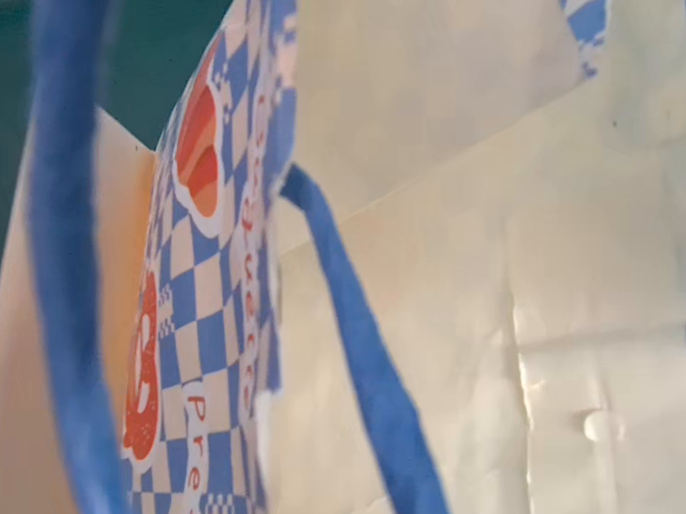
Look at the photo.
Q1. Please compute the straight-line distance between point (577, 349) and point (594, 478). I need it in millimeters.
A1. 38 millimeters

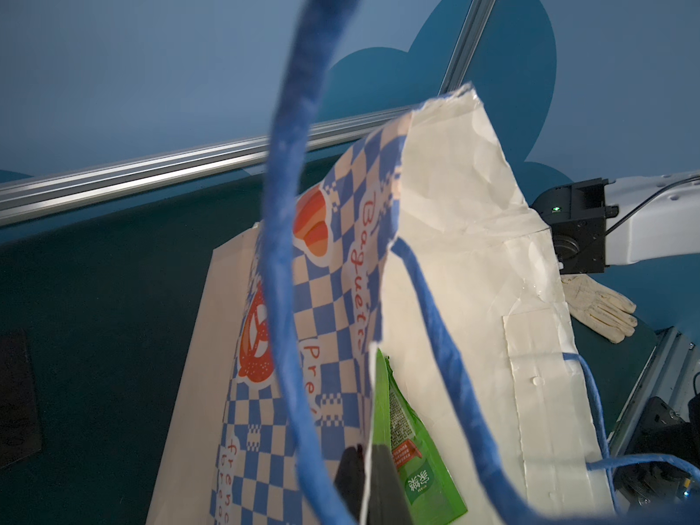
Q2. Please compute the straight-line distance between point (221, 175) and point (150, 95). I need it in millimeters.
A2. 142 millimeters

